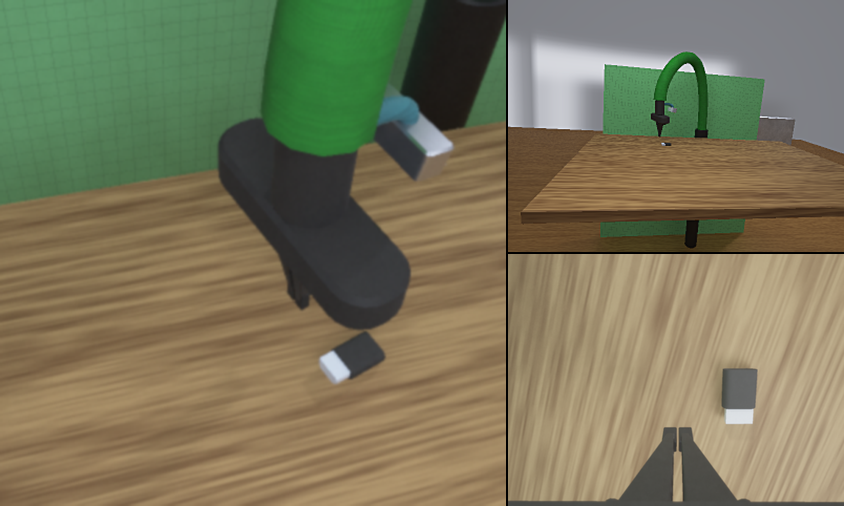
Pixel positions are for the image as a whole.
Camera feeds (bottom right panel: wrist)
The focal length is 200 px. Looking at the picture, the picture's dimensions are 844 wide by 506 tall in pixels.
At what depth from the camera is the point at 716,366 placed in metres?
0.159

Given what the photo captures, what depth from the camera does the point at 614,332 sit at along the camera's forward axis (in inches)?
6.11

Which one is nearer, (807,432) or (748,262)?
(748,262)

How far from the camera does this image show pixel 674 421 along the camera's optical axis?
0.547ft

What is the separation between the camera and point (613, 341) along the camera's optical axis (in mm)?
156

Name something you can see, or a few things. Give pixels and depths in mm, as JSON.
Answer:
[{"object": "plug", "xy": [739, 394], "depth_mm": 150}]

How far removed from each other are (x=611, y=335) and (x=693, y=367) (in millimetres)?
69

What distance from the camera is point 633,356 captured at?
0.519 feet

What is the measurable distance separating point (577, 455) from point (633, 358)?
9.9cm

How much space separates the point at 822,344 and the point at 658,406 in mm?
139

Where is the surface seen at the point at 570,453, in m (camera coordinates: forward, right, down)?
(0.172, -0.092, 0.064)

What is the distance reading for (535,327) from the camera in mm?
155

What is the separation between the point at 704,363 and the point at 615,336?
0.074m

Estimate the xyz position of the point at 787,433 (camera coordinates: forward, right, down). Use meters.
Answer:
(0.168, 0.094, 0.045)

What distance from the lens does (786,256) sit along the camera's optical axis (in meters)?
0.145

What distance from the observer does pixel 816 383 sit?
0.161 meters
